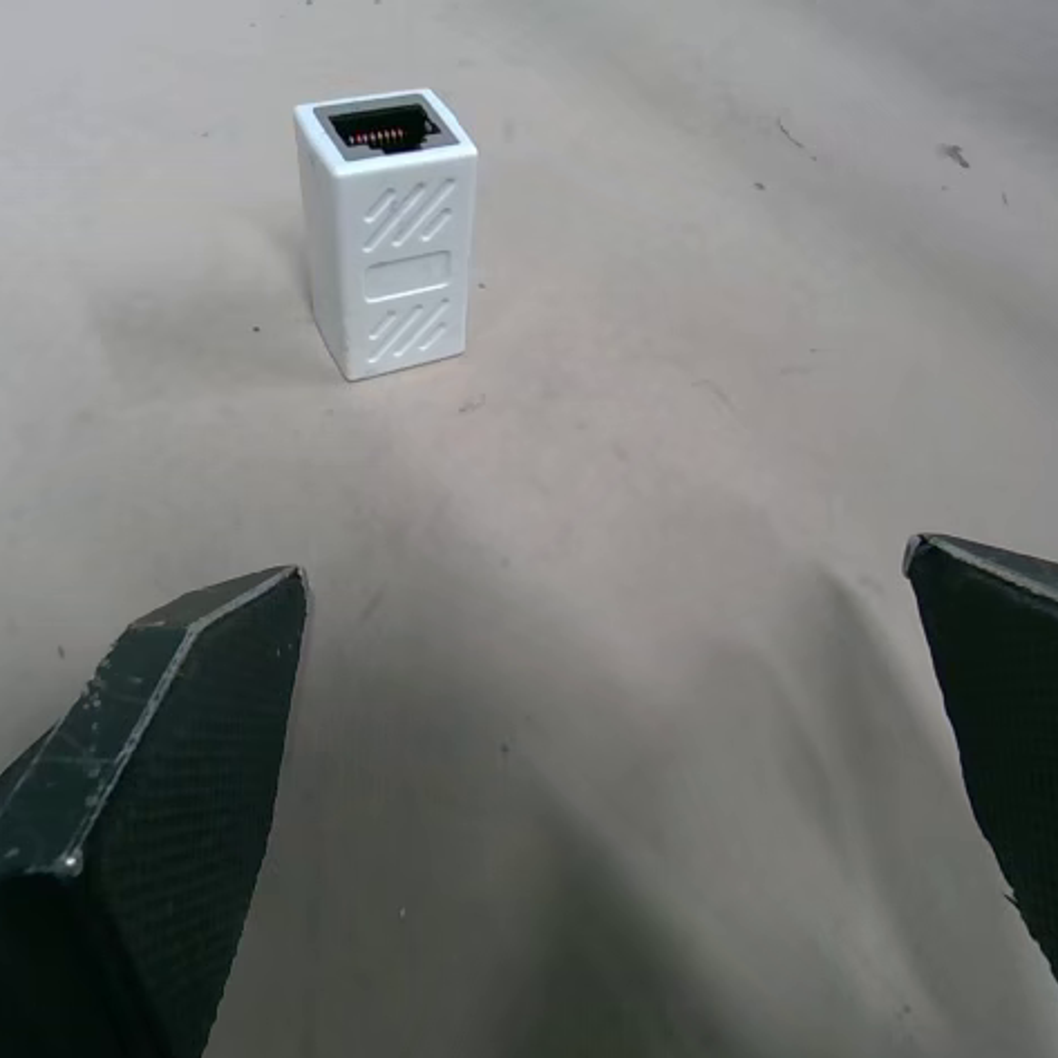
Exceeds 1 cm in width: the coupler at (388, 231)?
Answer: Yep.
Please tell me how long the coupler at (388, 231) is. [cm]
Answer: 3.8 cm.
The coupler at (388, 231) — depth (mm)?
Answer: 120 mm.
